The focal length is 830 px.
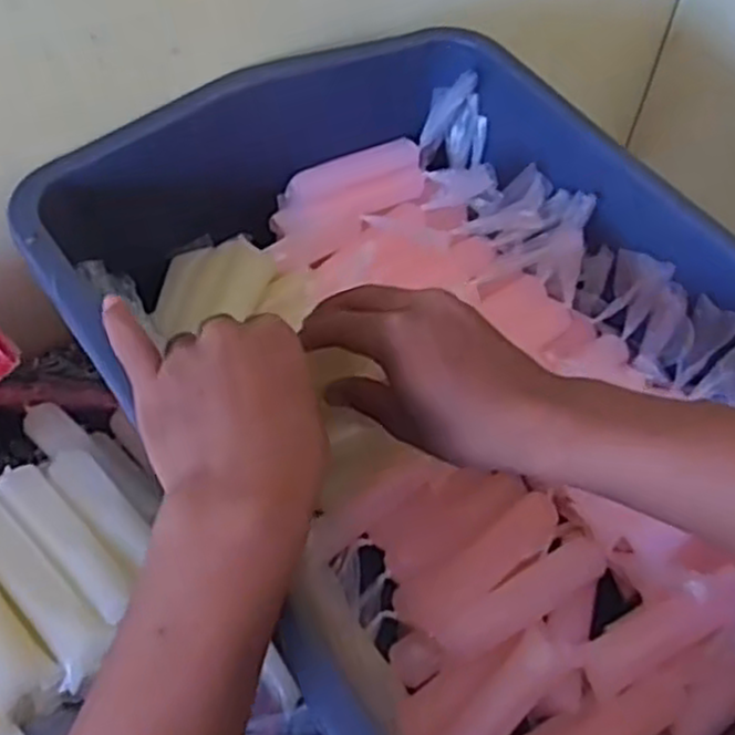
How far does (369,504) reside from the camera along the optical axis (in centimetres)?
51.7

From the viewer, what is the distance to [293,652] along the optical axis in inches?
13.57

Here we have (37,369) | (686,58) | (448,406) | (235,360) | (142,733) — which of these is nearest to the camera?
(142,733)

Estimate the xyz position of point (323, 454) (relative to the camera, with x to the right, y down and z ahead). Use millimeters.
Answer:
(-20, 38, 375)

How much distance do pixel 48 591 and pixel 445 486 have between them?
231 millimetres

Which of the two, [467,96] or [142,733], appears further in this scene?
[467,96]

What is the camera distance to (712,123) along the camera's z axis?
3.812ft

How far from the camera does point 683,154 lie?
122.5 cm

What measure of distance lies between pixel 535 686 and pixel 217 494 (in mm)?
228

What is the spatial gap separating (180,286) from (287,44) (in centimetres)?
20.9

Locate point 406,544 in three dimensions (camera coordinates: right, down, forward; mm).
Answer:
(24, 106, 509)

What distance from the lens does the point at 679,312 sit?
52.5cm

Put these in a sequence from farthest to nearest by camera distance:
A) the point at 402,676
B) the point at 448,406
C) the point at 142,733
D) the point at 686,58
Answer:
1. the point at 686,58
2. the point at 402,676
3. the point at 448,406
4. the point at 142,733

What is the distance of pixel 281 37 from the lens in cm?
61.9

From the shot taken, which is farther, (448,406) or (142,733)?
(448,406)

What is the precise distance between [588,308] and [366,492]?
8.29 inches

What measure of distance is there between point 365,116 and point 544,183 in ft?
0.489

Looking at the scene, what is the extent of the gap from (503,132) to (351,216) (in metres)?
0.128

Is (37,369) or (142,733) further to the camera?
(37,369)

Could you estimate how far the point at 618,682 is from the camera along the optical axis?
0.462 metres

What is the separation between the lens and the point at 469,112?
623 mm

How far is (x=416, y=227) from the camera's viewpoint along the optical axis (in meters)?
0.594

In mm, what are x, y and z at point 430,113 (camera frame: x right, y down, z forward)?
(48, -194, 630)
